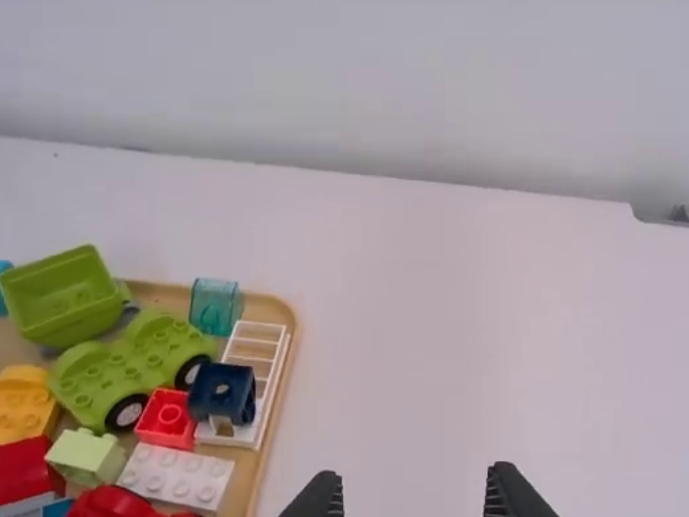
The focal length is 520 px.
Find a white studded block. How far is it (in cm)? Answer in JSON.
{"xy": [179, 476], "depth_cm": 31.1}
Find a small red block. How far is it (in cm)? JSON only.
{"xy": [166, 416], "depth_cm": 32.2}
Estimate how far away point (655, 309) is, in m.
0.46
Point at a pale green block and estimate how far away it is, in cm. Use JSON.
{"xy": [89, 454], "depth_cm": 29.5}
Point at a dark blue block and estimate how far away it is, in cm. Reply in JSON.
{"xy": [224, 394], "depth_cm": 30.7}
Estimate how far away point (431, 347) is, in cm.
40.8
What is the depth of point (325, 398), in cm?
37.0
